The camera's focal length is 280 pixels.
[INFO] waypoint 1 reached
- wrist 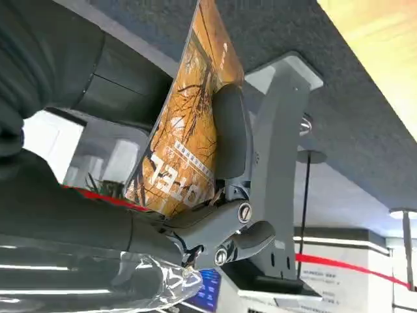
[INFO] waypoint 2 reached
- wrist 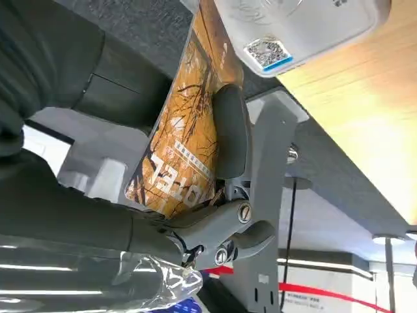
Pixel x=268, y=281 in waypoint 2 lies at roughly 114 cm from the camera.
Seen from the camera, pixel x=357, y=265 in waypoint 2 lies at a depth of 487 cm.
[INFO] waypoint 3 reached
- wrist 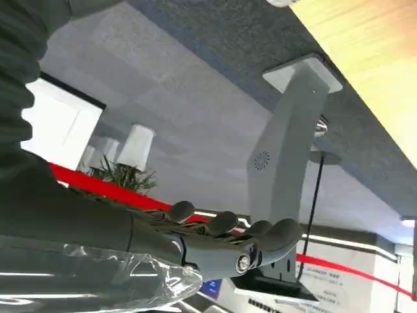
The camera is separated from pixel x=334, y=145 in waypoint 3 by 211 cm.
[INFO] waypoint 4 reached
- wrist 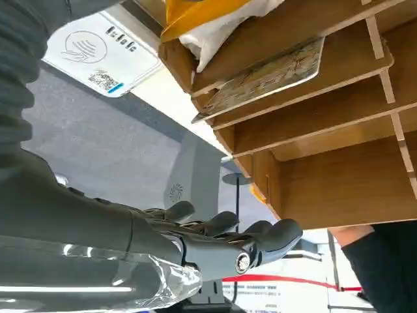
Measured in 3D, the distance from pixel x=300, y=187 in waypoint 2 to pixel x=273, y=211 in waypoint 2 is 130 cm.
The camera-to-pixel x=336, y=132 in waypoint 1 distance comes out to 194 cm.
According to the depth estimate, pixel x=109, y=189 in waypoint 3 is 107 cm from the camera.
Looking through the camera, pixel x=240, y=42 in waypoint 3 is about 137 cm away.
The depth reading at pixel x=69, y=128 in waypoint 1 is 256 cm.
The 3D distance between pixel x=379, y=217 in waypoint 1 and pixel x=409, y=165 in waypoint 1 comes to 207 cm.
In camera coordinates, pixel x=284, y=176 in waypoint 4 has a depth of 24 cm.
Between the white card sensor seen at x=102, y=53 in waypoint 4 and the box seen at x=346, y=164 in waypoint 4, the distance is 20 cm.
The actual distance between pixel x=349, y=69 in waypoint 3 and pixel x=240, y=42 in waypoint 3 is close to 121 cm.
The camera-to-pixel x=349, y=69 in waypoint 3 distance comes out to 25 cm.
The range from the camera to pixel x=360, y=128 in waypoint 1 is 183 cm.
